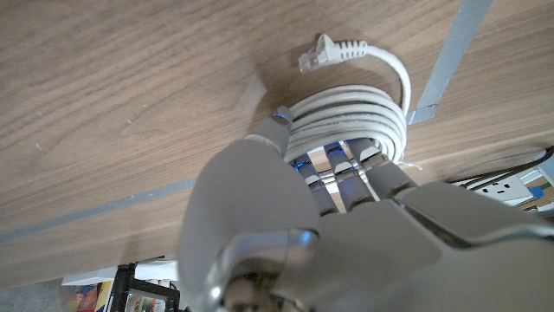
If you measured straight from point column 60, row 178 to point column 75, row 183 with a ruler, what would you get, in inches?

Roughly 0.5 inches.

distance point column 144, row 29 and the coil at column 351, row 128
Report lengths in inches.

Roughly 5.2 inches.

How distant is point column 446, row 58 from point column 201, row 59, in inches?

Roughly 6.6 inches.

What is the distance between the camera and the coil at column 351, row 128, in inches?

Roughly 5.1 inches.

Which is nearer in depth, point column 144, row 29 or point column 184, row 126?

Point column 144, row 29.

Can you tell how far point column 256, row 56 is from the camera, in inches?

Roughly 4.7 inches.

Depth to point column 60, row 178, please. Report lengths in inches.

Roughly 7.5 inches.

